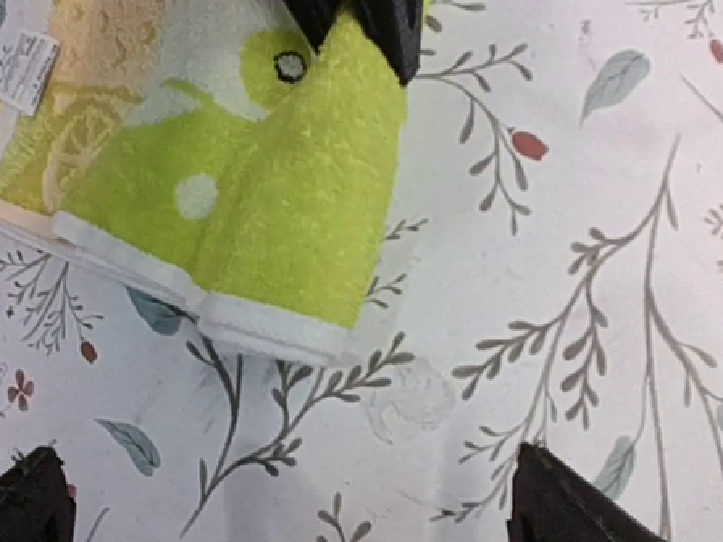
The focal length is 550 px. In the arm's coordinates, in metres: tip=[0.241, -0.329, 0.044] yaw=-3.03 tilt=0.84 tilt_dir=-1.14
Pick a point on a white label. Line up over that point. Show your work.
White label: pixel (28, 71)
Spot straight below the gripper: (344, 458)
Offset right in the picture ≈ -0.114 m
Offset up in the picture ≈ 0.132 m
Picture right, in the arm's axes = (cos(yaw), sin(yaw)) = (cos(-3.03), sin(-3.03)) = (-0.994, -0.111)
Picture up, in the arm's axes = (-sin(yaw), cos(yaw)) = (0.111, -0.994)
Move = offset right × picture right + offset up × picture up = -0.114 × (-0.994, -0.111) + 0.132 × (0.111, -0.994) = (0.128, -0.119) m
Target = tip + move = (0.241, -0.329) + (0.128, -0.119) = (0.369, -0.448) m
Distance to move = √(0.128² + (-0.119)²) = 0.175 m
Already lined up (within 0.02 m)? 0.175 ≥ 0.02, so no
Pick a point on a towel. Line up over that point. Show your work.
Towel: pixel (204, 163)
Spot straight below the gripper: (344, 458)
Offset right in the picture ≈ -0.035 m
Offset up in the picture ≈ 0.081 m
Picture right, in the arm's axes = (cos(yaw), sin(yaw)) = (cos(-3.03), sin(-3.03)) = (-0.994, -0.111)
Picture up, in the arm's axes = (-sin(yaw), cos(yaw)) = (0.111, -0.994)
Move = offset right × picture right + offset up × picture up = -0.035 × (-0.994, -0.111) + 0.081 × (0.111, -0.994) = (0.044, -0.077) m
Target = tip + move = (0.241, -0.329) + (0.044, -0.077) = (0.285, -0.406) m
Distance to move = √(0.044² + (-0.077)²) = 0.089 m
Already lined up (within 0.02 m)? 0.089 ≥ 0.02, so no
